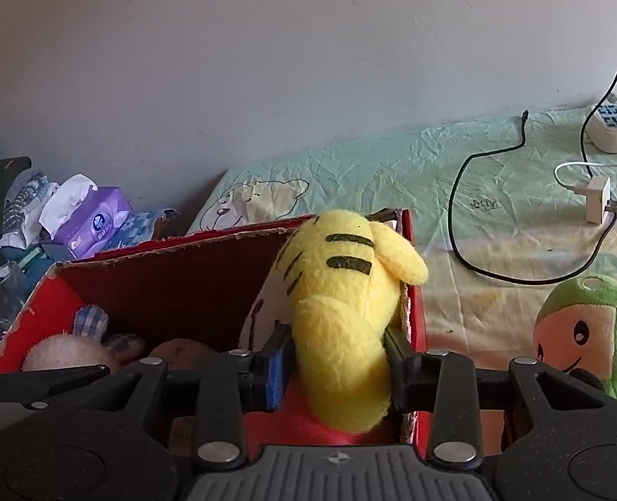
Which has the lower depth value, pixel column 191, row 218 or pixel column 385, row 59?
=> Pixel column 385, row 59
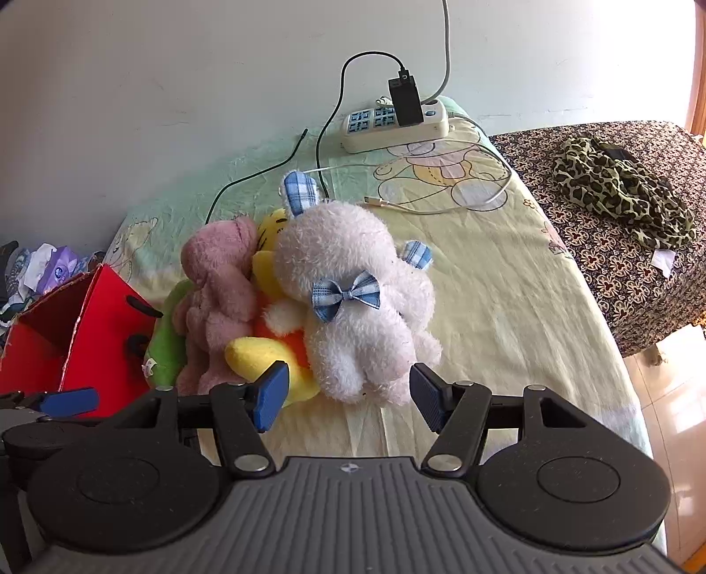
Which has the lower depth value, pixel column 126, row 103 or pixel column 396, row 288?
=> Pixel column 396, row 288
